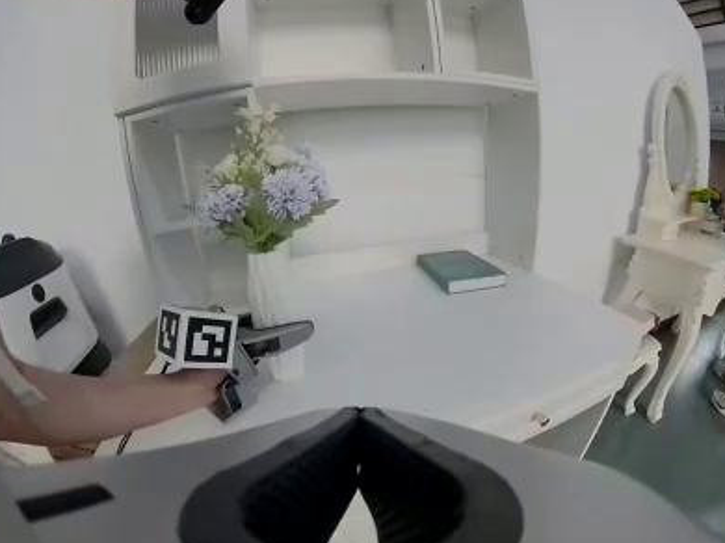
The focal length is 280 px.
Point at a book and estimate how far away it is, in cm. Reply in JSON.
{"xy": [461, 268], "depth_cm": 74.4}
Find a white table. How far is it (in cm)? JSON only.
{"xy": [514, 330], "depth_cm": 51.9}
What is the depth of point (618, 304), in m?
1.142
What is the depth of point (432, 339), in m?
0.520
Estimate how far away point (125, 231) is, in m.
0.757
